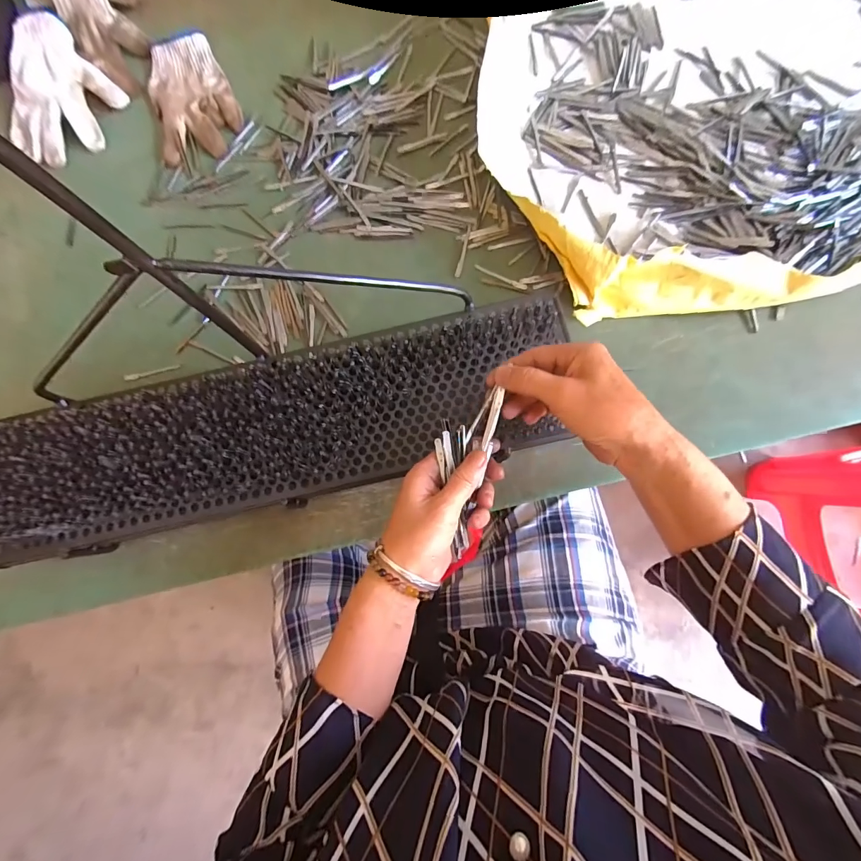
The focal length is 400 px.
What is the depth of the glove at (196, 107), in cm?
53.2
